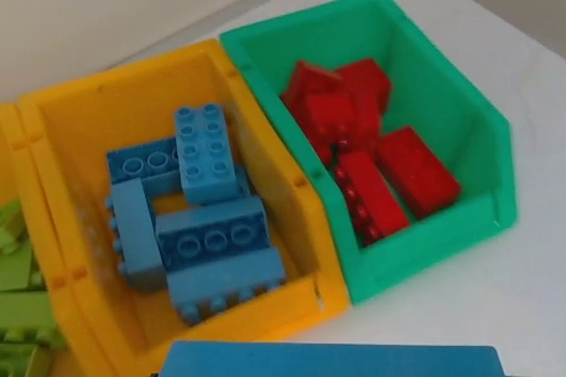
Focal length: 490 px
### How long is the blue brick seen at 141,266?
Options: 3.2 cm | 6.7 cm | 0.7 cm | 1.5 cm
6.7 cm

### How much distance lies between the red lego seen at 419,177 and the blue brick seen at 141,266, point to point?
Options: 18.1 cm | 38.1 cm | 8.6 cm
18.1 cm

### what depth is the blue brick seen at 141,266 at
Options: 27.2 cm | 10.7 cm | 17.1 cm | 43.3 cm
27.2 cm

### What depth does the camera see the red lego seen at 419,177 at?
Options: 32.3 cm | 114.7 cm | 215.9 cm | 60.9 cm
32.3 cm

